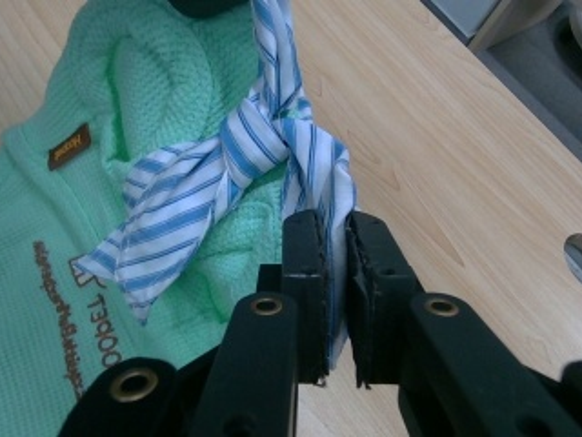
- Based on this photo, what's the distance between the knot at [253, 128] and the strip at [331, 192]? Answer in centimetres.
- 2.8 cm.
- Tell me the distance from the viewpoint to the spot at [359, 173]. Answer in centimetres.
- 29.2 cm.
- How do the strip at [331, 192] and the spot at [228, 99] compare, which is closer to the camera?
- The strip at [331, 192].
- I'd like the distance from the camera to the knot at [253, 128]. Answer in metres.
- 0.103 m.
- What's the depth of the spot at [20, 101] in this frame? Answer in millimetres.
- 257 mm.
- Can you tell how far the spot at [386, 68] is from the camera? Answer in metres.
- 0.351 m.
